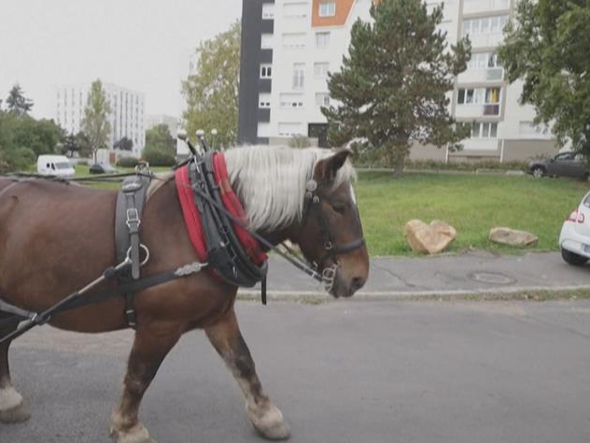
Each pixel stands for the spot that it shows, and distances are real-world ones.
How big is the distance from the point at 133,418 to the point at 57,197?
1.41m

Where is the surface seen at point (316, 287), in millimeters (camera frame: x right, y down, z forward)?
(294, 951, 7599)

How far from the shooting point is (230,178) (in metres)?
3.00

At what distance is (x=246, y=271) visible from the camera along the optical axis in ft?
9.55

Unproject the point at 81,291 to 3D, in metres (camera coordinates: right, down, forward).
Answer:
(-1.16, 0.38, 2.68)

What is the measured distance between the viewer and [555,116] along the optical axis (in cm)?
1940

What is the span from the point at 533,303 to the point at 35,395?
258 inches

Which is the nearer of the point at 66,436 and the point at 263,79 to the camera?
the point at 66,436

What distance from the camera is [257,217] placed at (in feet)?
9.49

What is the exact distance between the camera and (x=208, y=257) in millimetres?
2785

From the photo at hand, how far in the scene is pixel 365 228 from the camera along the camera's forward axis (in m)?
12.7

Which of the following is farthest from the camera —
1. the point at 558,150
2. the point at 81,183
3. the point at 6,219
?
the point at 558,150

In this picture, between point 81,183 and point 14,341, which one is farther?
point 14,341

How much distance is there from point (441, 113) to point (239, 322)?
19.7 metres

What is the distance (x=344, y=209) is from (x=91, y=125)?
6262cm

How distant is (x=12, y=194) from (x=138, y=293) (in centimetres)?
111

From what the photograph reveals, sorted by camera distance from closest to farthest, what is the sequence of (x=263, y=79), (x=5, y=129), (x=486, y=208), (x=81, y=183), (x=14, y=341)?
(x=81, y=183), (x=14, y=341), (x=486, y=208), (x=5, y=129), (x=263, y=79)

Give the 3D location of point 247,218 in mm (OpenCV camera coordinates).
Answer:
(-270, -19, 2898)

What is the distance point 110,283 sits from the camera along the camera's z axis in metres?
2.75

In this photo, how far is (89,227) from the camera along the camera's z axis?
2.81 meters

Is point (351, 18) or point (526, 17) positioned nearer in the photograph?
point (526, 17)

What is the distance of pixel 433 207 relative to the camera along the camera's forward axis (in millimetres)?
14990

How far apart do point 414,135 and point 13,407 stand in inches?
864
